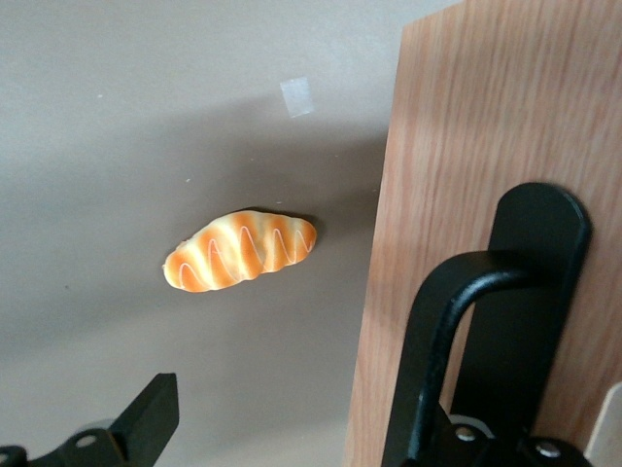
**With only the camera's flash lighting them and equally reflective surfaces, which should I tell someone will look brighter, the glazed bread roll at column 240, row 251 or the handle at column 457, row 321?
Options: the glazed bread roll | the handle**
the handle

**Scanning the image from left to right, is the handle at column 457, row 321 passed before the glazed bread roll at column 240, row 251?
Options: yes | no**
no

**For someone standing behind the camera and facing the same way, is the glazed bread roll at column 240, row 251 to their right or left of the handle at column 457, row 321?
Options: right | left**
left

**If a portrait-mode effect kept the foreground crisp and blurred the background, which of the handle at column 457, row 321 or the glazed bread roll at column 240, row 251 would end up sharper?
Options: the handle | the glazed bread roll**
the handle

